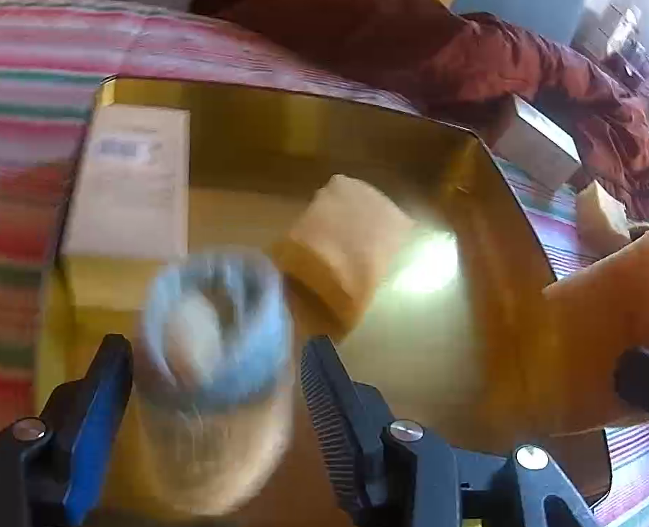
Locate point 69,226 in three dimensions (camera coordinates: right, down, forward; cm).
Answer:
(-10.6, -1.5, 16.4)

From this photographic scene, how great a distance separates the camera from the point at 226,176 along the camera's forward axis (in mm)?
279

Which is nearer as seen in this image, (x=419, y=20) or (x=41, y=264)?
(x=41, y=264)

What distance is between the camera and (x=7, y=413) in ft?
0.517

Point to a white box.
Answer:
[132, 184]

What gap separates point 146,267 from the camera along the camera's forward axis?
0.586 ft

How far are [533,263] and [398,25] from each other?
0.244 metres

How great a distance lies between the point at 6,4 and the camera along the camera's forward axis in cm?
31.5

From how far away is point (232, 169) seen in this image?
0.933ft

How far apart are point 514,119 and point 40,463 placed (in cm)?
46.7

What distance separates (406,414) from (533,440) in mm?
103

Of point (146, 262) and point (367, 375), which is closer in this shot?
point (146, 262)

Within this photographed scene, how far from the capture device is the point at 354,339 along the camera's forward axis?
24.9 centimetres

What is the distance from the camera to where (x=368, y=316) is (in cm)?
26.1

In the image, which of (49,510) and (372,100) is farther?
(372,100)

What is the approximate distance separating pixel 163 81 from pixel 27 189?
10.8 centimetres

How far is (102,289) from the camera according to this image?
0.611 feet

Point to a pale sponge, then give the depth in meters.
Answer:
(341, 249), 0.232 meters

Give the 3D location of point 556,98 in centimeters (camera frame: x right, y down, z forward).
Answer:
(30.3, -19.2, 47.8)
